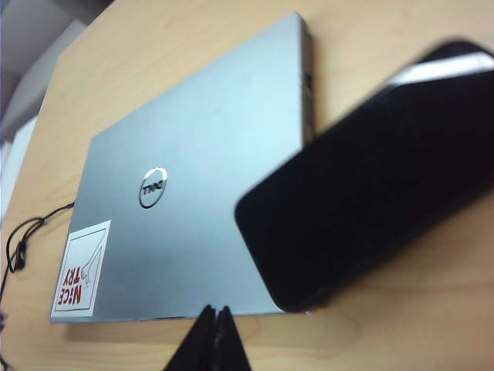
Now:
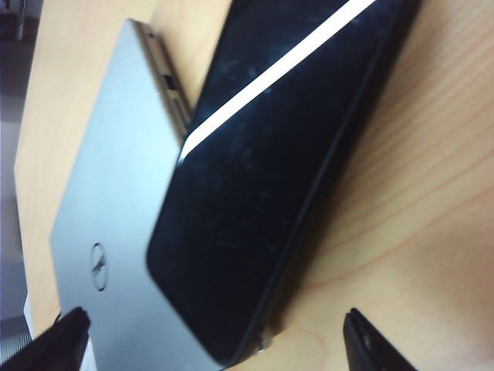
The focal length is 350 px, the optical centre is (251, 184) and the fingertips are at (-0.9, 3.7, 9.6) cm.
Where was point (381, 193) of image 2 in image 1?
[465, 246]
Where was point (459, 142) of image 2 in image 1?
out of view
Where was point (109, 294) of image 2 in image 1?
[155, 214]
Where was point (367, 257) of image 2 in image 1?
[430, 284]
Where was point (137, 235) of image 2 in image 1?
[216, 181]
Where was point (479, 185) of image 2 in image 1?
out of view
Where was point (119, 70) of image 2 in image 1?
[264, 46]
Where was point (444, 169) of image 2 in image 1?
out of view
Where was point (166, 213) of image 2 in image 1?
[273, 180]
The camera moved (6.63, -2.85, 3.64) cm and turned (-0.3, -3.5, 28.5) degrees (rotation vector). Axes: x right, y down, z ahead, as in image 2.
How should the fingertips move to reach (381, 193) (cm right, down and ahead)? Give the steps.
Same point in image 1: (465, 246)
Lens distortion: small
Without the rotation = (465, 246) rotated by (0.3, 3.5, -28.5) degrees = (498, 127)
Disparity in x = 498 − 381 = 117 px
Pixels from centre = 498 − 251 = 247 px
Depth = (focal length × move right − pixels from centre × move ahead) ÷ disparity = (350 × 6.63 − 247 × 3.64) ÷ 117 = (2320.5 − 899.08) ÷ 117 = 1421.42 ÷ 117 = 12.1 cm
Right of the camera = (x − centre x) × depth ÷ focal length = (381 − 251) × 12.1 ÷ 350 = 4.5 cm
Down from the camera = (y − centre y) × depth ÷ focal length = (193 − 184) × 12.1 ÷ 350 = 0.3 cm
From the fingertips = (right, down, depth) − fingertips = (4.5, 0.3, 12.1) − (-0.9, 3.7, 9.6) = (5.4, -3.4, 2.5) cm
Would closing now pinch that exact spot? no
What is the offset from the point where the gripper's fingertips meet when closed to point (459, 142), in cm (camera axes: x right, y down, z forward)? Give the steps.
Same point in image 1: out of view, so can't triangulate
Estimated depth ≈ 10.5 cm
Right of the camera = (x − centre x) × depth ÷ focal length = (459 − 251) × 10.5 ÷ 350 = 6.2 cm
Down from the camera = (y − centre y) × depth ÷ focal length = (142 − 184) × 10.5 ÷ 350 = -1.3 cm
From the fingertips = (right, down, depth) − fingertips = (6.2, -1.3, 10.5) − (-0.9, 3.7, 9.6) = (7.1, -5.0, 0.9) cm
Would closing now pinch that exact spot? no
